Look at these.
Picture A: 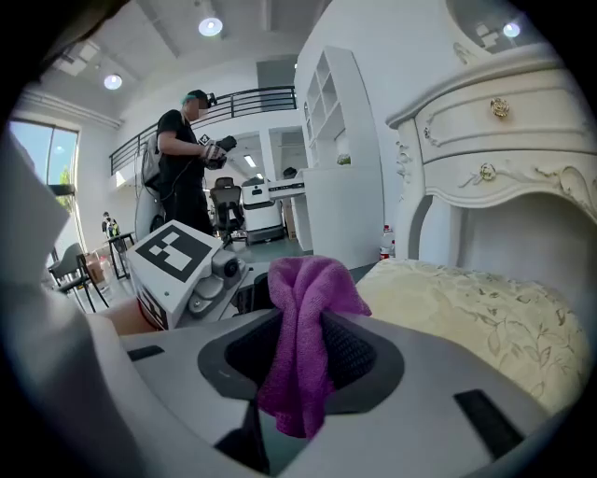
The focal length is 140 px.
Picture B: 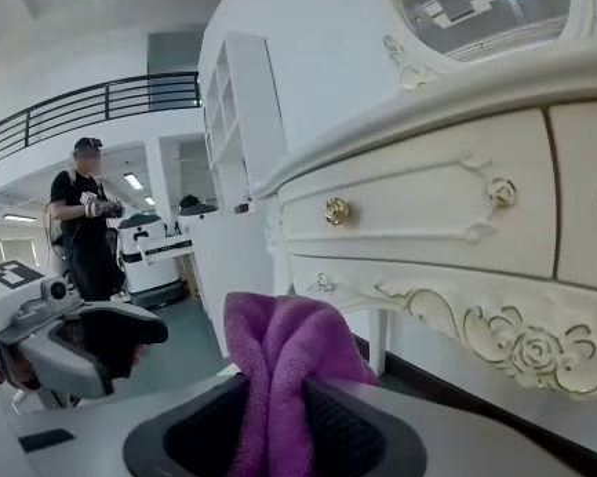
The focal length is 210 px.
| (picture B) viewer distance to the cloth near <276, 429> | 0.08 metres |
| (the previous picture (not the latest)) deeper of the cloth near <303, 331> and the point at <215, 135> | the point at <215, 135> |
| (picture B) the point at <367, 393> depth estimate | 0.08 metres |
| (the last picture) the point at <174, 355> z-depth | 1.02 metres |
